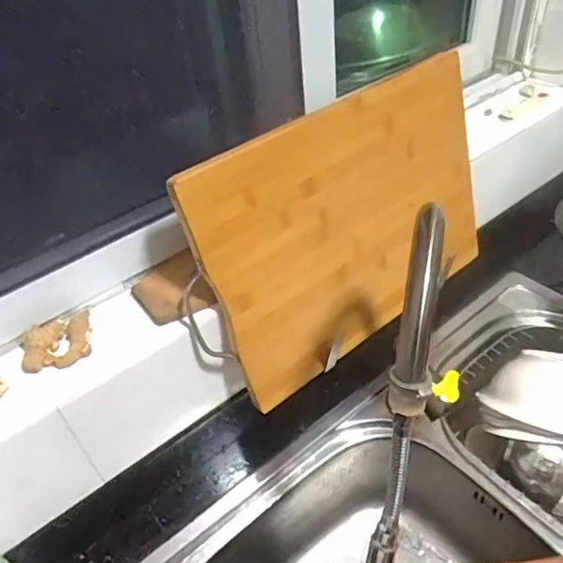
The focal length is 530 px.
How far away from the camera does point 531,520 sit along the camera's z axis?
0.604m

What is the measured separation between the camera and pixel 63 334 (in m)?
0.528

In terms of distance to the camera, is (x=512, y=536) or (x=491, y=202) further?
(x=491, y=202)

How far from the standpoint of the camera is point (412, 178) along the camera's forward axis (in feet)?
2.109

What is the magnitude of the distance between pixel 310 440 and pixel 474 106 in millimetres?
578

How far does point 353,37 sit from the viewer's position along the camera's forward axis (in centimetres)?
107.8

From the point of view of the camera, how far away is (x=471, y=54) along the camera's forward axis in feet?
2.861

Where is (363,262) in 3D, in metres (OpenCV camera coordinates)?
(0.100, -0.023, 0.640)

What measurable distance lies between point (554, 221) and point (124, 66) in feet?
2.519

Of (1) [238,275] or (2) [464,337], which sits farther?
(2) [464,337]

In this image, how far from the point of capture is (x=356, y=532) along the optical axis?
82.2 cm

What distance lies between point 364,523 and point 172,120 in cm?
65.9

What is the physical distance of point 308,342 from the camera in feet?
2.016

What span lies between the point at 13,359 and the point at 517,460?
1.938 ft

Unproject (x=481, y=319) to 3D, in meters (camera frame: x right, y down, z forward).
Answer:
(0.306, 0.058, 0.805)

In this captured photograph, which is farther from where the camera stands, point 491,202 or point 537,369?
point 491,202

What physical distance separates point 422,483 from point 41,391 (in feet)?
1.778

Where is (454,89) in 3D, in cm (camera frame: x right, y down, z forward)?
(21.3, -23.6, 64.5)

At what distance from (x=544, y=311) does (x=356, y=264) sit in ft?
1.164

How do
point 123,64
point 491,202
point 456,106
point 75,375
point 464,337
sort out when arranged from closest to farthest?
point 75,375 < point 123,64 < point 456,106 < point 464,337 < point 491,202

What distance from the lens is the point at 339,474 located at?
0.718m

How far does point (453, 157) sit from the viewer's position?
0.676m

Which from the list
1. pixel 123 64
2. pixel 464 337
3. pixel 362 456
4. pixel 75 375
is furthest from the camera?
pixel 464 337
